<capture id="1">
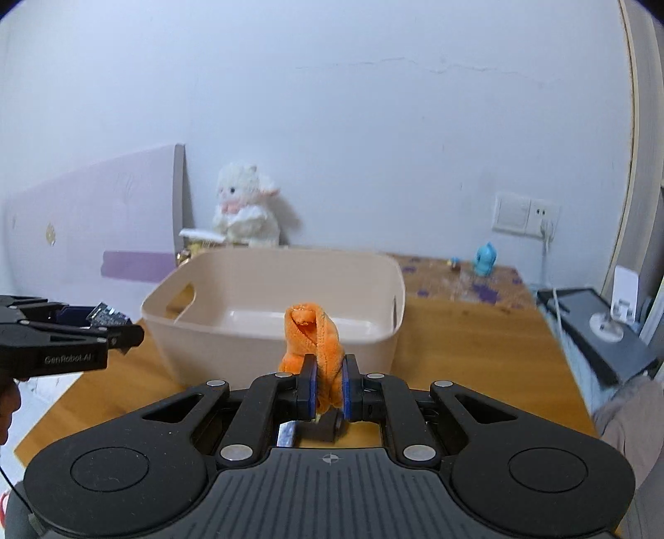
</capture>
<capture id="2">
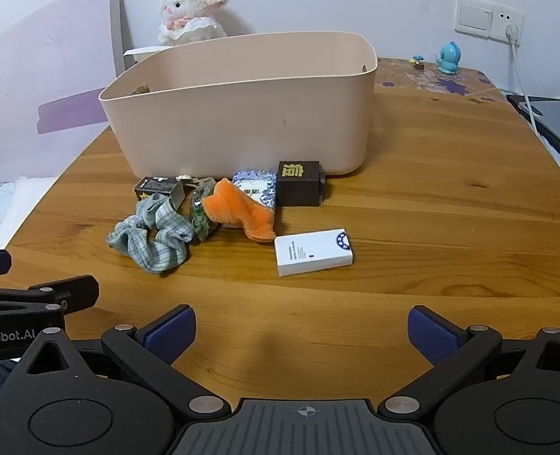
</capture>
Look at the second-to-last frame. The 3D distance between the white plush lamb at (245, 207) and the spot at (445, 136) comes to 46.1 centimetres.
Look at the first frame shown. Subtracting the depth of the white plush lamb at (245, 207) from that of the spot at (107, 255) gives 17.3 centimetres.
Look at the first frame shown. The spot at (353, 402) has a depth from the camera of 9.2 centimetres.
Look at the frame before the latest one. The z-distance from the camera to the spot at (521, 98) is 48.5 centimetres.
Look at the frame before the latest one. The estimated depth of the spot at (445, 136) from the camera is 57.7 centimetres.
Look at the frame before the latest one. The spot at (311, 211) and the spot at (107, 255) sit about 68.7 centimetres from each other.
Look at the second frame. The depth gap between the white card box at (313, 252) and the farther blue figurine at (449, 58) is 29.7 centimetres.
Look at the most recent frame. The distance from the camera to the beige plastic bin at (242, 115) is 28.5 centimetres.
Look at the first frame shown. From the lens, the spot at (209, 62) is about 57.8 centimetres away.
